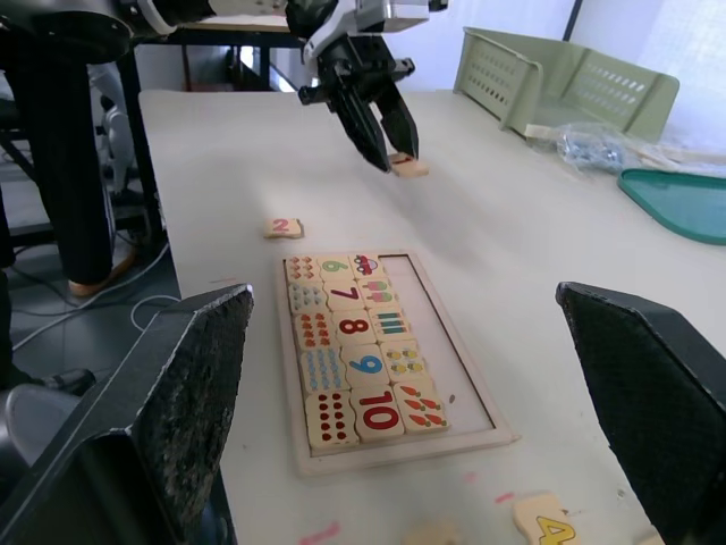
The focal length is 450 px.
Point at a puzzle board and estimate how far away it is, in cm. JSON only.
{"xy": [371, 341], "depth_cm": 31.3}
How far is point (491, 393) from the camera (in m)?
0.293
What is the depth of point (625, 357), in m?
0.076
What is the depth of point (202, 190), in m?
0.467
